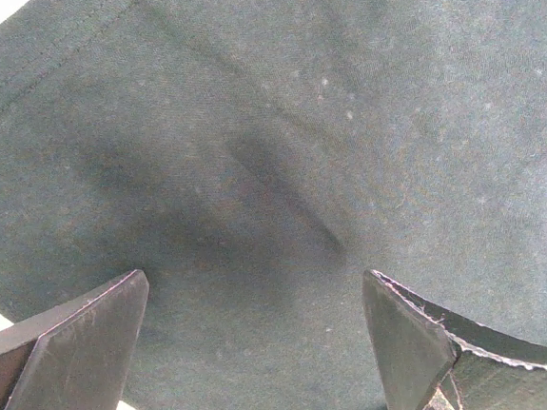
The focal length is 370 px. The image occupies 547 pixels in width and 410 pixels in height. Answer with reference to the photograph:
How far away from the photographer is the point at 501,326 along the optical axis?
0.197 m

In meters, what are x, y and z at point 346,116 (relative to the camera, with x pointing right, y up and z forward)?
(0.029, 0.035, 0.149)

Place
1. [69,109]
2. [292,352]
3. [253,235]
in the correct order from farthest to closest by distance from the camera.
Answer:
1. [292,352]
2. [253,235]
3. [69,109]

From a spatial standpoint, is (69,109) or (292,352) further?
(292,352)

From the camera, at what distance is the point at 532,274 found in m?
0.191

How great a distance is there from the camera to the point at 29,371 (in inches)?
2.92

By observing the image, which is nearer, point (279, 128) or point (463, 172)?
point (279, 128)

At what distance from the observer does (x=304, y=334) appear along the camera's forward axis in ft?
0.571

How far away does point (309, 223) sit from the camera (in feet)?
0.520

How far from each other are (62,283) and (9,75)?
7.8 centimetres

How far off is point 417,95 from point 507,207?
2.93 inches

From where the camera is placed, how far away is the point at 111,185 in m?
0.139

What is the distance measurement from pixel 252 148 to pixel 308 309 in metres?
0.079

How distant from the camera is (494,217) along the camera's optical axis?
0.577 feet

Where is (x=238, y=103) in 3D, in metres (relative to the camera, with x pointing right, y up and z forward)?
(-0.013, 0.038, 0.139)

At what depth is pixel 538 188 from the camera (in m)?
0.176

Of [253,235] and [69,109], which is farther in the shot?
[253,235]

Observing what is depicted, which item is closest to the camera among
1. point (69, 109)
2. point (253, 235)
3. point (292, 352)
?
point (69, 109)

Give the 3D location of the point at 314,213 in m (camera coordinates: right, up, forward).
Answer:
(0.017, -0.004, 0.158)

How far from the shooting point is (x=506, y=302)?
0.193 meters

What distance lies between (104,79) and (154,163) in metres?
0.033

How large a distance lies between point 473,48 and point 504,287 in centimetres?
12.0

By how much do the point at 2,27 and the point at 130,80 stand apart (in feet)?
0.133
